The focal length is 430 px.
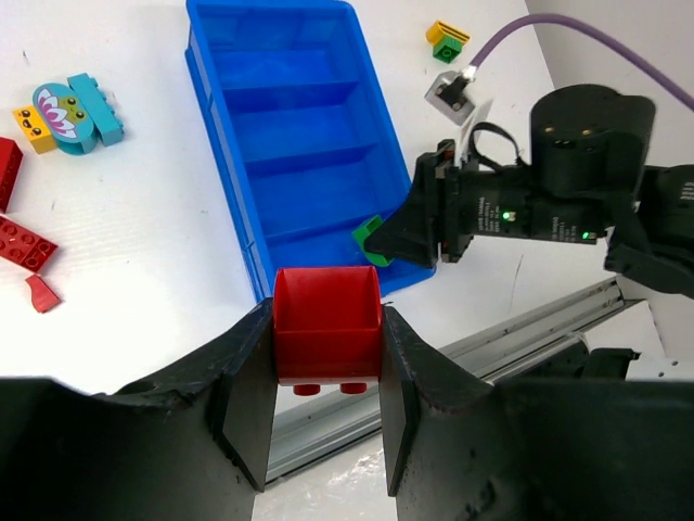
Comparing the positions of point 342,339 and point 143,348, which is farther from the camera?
point 143,348

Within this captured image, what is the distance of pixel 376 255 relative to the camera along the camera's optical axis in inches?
18.26

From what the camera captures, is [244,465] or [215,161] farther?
[215,161]

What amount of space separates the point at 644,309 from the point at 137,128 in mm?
853

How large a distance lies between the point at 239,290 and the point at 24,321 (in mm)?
200

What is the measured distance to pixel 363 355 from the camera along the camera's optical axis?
127 millimetres

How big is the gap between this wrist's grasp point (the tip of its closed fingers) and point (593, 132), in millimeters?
215

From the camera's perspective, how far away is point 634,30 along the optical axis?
684mm

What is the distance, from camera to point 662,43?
0.656 m

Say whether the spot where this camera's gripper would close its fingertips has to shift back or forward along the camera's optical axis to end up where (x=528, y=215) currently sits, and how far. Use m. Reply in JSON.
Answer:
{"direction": "forward", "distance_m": 0.186}

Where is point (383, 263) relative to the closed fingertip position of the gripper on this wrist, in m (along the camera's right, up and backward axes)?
(0.046, 0.018, -0.319)

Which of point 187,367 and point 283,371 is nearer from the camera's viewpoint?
point 187,367

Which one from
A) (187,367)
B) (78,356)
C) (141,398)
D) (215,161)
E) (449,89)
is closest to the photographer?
(141,398)

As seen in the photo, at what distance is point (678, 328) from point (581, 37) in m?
0.542

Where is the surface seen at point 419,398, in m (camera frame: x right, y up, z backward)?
(0.012, -0.022, -0.069)

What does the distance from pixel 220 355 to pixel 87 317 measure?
39.1 centimetres

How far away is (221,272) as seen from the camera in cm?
47.3

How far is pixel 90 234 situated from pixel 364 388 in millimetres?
396

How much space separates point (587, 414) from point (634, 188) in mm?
307

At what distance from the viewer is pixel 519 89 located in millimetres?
739

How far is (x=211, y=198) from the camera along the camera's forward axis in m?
0.483

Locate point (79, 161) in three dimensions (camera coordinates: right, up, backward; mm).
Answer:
(-275, 106, -433)

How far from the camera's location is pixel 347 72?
53.8cm

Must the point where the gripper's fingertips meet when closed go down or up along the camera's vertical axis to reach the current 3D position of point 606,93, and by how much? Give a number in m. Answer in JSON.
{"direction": "up", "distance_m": 0.127}

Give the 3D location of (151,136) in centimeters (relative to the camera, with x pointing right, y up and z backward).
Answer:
(-21.6, 14.1, -46.7)

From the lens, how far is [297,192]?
1.714 feet

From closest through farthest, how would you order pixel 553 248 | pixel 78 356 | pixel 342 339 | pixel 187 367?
pixel 187 367 < pixel 342 339 < pixel 78 356 < pixel 553 248
